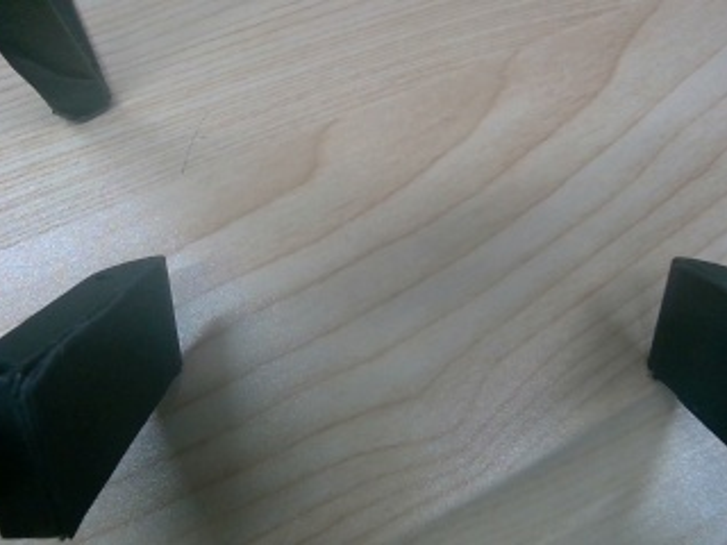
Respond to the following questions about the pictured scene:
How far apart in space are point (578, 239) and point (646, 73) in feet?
0.22

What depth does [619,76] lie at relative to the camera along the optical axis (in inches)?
6.37

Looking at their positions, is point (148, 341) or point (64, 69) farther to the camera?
point (64, 69)

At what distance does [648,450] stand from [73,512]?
127 millimetres

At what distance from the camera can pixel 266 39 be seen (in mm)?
166

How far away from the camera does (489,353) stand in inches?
5.23

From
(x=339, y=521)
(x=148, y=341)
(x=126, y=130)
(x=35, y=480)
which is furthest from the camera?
(x=126, y=130)

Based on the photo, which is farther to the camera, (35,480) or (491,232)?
(491,232)

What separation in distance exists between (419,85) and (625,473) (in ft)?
0.42

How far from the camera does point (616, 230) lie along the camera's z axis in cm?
14.4

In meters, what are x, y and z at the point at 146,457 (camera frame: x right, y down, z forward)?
(-0.055, 0.047, 0.124)

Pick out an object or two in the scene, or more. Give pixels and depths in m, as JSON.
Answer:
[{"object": "shelf leg", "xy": [46, 57], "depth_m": 0.132}]

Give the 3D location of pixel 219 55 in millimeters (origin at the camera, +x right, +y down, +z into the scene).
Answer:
(-48, -72, 164)

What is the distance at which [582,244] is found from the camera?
14.3 cm

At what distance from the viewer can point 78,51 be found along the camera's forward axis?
5.33 inches

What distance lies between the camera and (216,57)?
16.3cm

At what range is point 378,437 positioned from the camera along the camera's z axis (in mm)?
126
